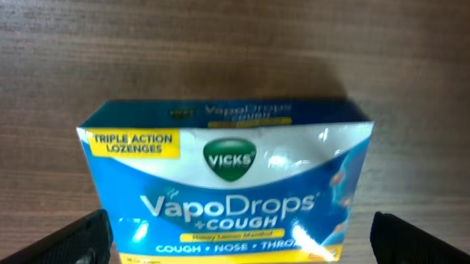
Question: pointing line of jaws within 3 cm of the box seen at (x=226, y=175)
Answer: Yes

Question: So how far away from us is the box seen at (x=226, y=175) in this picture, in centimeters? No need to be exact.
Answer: Roughly 10 cm

